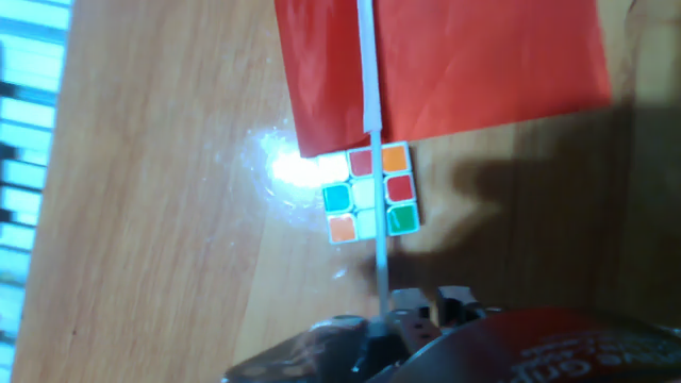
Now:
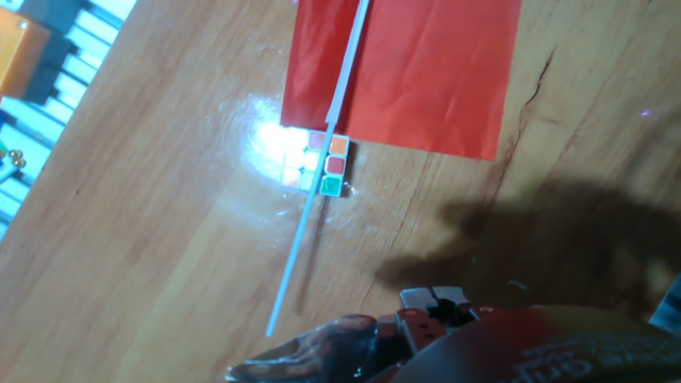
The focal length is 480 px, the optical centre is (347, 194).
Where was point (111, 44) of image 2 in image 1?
[52, 128]
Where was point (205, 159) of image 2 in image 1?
[220, 235]
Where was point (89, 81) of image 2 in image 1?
[42, 185]
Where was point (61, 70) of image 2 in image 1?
[4, 184]
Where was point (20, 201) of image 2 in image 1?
[8, 367]
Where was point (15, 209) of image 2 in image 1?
[7, 378]
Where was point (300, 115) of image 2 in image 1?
[326, 135]
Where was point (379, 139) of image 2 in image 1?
[441, 131]
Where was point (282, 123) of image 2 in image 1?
[305, 155]
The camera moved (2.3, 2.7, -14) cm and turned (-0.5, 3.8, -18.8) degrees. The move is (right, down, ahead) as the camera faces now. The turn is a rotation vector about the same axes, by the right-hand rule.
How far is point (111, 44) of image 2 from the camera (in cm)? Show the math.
Match in image 1: (52, 128)
Lens distortion: small
Without the rotation = (52, 128) rotated by (0.5, -3.8, 18.8) degrees = (46, 20)
Disparity in x = 46 - 111 = -65 px
Pixels from centre = 46 - 347 = -301 px
Depth = (focal length * move right - pixels from centre * move ahead) / disparity = (480 * 2.3 - (-301) * (-14)) / (-65) = (1104 - 4214) / (-65) = -3110 / (-65) = 47.8 cm
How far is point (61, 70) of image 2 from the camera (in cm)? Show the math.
Match in image 1: (4, 184)
Lens distortion: small
Without the rotation = (4, 184) rotated by (0.5, -3.8, 18.8) degrees = (-23, 58)
Disparity in x = -23 - 61 = -84 px
Pixels from centre = -23 - 347 = -370 px
Depth = (focal length * move right - pixels from centre * move ahead) / disparity = (480 * 2.3 - (-370) * (-14)) / (-84) = (1104 - 5180) / (-84) = -4076 / (-84) = 48.5 cm
